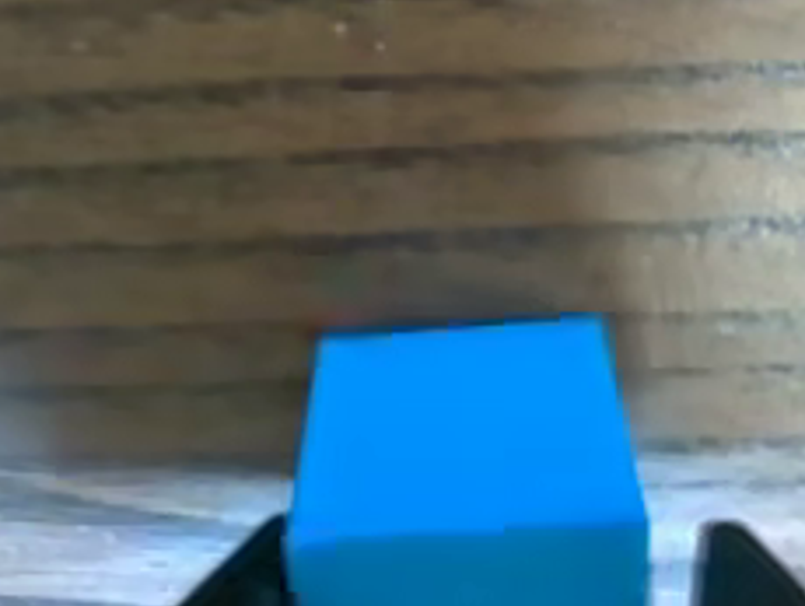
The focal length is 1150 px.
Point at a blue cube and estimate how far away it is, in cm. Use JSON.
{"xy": [470, 530], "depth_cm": 7.8}
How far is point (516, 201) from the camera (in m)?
0.098
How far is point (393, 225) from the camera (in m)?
0.099
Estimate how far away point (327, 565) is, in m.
0.077
